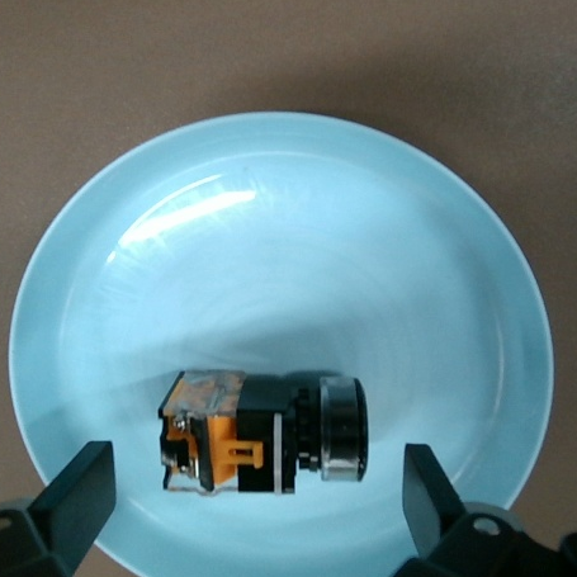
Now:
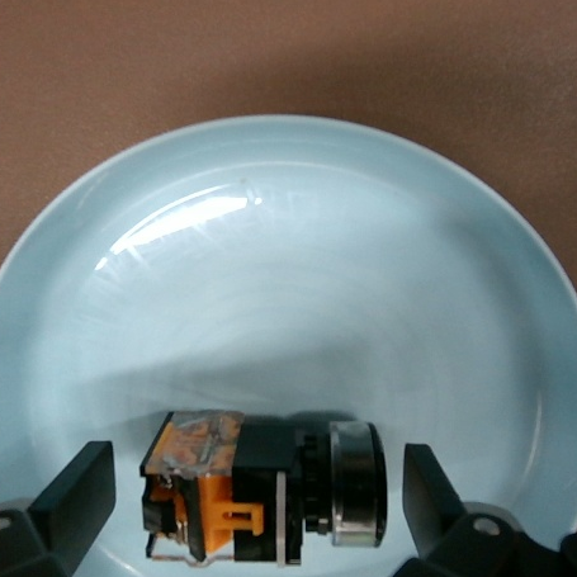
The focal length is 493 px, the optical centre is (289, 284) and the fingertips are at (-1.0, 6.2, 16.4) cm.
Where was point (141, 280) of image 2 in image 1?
[157, 255]
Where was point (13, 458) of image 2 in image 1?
[48, 417]
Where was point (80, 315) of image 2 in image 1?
[104, 286]
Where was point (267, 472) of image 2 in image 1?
[266, 413]
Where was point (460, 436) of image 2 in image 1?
[434, 390]
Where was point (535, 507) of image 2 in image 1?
[499, 450]
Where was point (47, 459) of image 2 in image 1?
[77, 415]
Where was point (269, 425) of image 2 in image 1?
[268, 381]
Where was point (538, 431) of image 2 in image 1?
[500, 386]
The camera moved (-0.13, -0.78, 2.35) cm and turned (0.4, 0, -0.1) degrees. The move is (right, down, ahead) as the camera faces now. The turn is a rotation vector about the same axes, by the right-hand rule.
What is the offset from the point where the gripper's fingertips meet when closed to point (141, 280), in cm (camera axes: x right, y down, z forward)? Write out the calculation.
Match in image 1: (157, 255)
Lens distortion: small
With the camera's turn undone = (157, 255) rotated by (-0.4, 0, 0.1) degrees = (157, 258)
Disparity in y = 258 - 280 = -22 px
Pixels from centre = 258 - 284 = -26 px
Depth = (focal length * move down - pixels from centre * move ahead) / disparity = (493 * (-0.78) - (-26) * 2.35) / (-22) = (-384.54 - (-61.1)) / (-22) = -323.44 / (-22) = 14.7 cm
Right of the camera = (x - centre x) * depth / focal length = (141 - 289) * 14.7 / 493 = -4.4 cm
Down from the camera = (y - centre y) * depth / focal length = (280 - 284) * 14.7 / 493 = -0.1 cm
From the fingertips = (right, down, depth) - fingertips = (-4.4, -0.1, 14.7) - (-1.0, 6.2, 16.4) = (-3.4, -6.3, -1.7) cm
Between the fingers? no
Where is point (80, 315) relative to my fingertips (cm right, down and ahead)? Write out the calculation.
Match in image 1: (104, 286)
Lens distortion: small
With the camera's turn undone = (104, 286) rotated by (-0.4, 0, 0.1) degrees = (104, 289)
Disparity in y = 289 - 315 = -26 px
Pixels from centre = 289 - 284 = 5 px
Depth = (focal length * move down - pixels from centre * move ahead) / disparity = (493 * (-0.78) - 5 * 2.35) / (-26) = (-384.54 - 11.75) / (-26) = -396.29 / (-26) = 15.2 cm
Right of the camera = (x - centre x) * depth / focal length = (80 - 289) * 15.2 / 493 = -6.4 cm
Down from the camera = (y - centre y) * depth / focal length = (315 - 284) * 15.2 / 493 = 1.0 cm
From the fingertips = (right, down, depth) - fingertips = (-6.4, 1.0, 15.2) - (-1.0, 6.2, 16.4) = (-5.4, -5.2, -1.2) cm
Between the fingers? no
